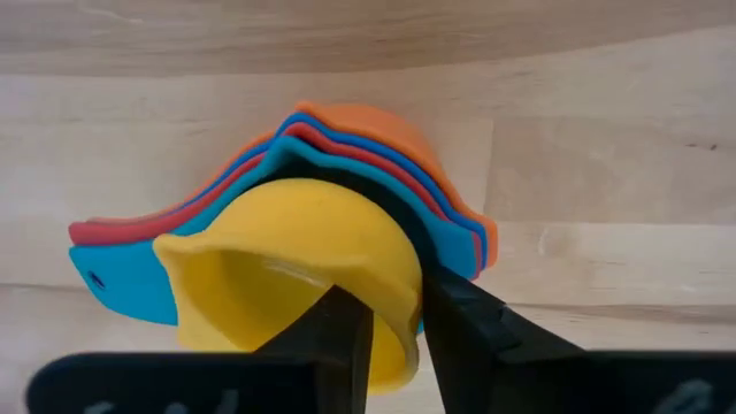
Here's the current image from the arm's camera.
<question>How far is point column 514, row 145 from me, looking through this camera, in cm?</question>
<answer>About 14.8 centimeters.</answer>
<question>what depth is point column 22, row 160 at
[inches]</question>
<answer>About 7.0 inches.</answer>
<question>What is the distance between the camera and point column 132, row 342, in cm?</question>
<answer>About 23.0 centimeters.</answer>
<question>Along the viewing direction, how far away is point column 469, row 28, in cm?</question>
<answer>About 13.1 centimeters.</answer>
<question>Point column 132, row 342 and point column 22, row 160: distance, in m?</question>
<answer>About 0.121 meters.</answer>
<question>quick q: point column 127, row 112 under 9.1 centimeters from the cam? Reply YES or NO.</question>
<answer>NO.</answer>
